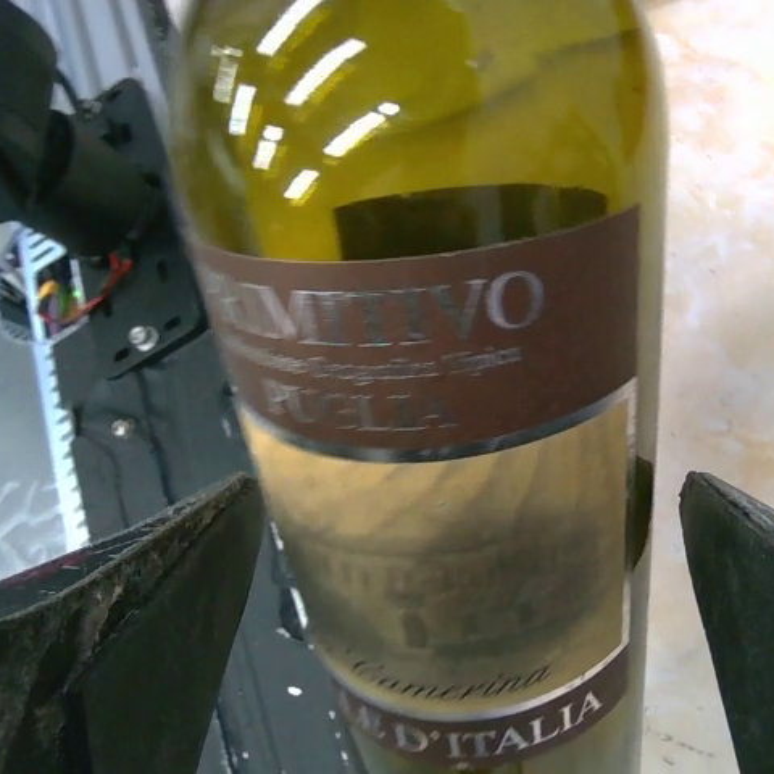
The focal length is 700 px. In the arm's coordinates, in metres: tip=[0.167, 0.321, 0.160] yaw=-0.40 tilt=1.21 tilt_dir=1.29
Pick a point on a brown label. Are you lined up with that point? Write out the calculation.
Brown label: at (441, 355)
Spot straight below the gripper: (472, 487)
Offset right in the picture ≈ 0.018 m (measured in the arm's xy plane; from this camera angle, the point appears left of the landing spot)
Offset up in the picture ≈ 0.004 m
Picture right, in the arm's axes = (cos(yaw), sin(yaw)) = (cos(-0.40), sin(-0.40)) = (0.921, -0.389)
Picture up, in the arm's axes = (-sin(yaw), cos(yaw)) = (0.389, 0.921)
Move = offset right * picture right + offset up * picture up = 0.018 * (0.921, -0.389) + 0.004 * (0.389, 0.921) = (0.018, -0.003) m
Target = tip + move = (0.167, 0.321) + (0.018, -0.003) = (0.185, 0.318) m
Length of the move = sqrt(0.018^2 + (-0.003)^2) = 0.018 m
Lined up (within 0.02 m)? 0.018 < 0.02, so yes
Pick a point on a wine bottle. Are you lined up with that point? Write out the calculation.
Wine bottle: at (421, 137)
Spot straight below the gripper: (472, 487)
Offset right in the picture ≈ 0.020 m (measured in the arm's xy plane; from this camera angle, the point appears left of the landing spot)
Offset up in the picture ≈ 0.026 m
Picture right, in the arm's axes = (cos(yaw), sin(yaw)) = (cos(-0.40), sin(-0.40)) = (0.921, -0.389)
Picture up, in the arm's axes = (-sin(yaw), cos(yaw)) = (0.389, 0.921)
Move = offset right * picture right + offset up * picture up = 0.020 * (0.921, -0.389) + 0.026 * (0.389, 0.921) = (0.029, 0.016) m
Target = tip + move = (0.167, 0.321) + (0.029, 0.016) = (0.196, 0.337) m
Length of the move = sqrt(0.029^2 + 0.016^2) = 0.033 m
Lined up (within 0.02 m)? 0.033 >= 0.02, so no
